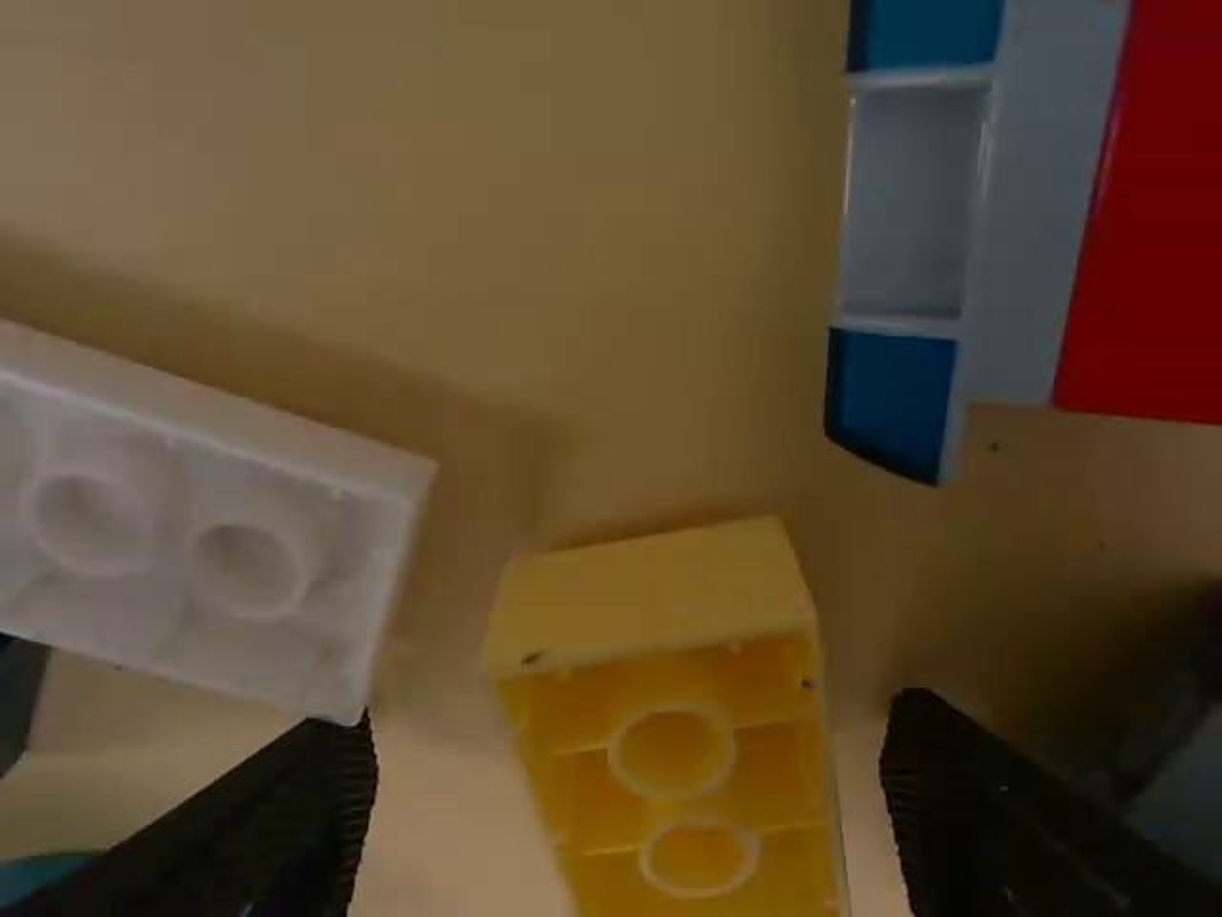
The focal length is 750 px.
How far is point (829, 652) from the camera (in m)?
0.098
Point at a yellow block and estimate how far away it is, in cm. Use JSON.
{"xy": [655, 669], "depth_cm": 7.4}
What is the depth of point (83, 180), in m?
0.075
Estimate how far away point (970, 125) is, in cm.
6.0
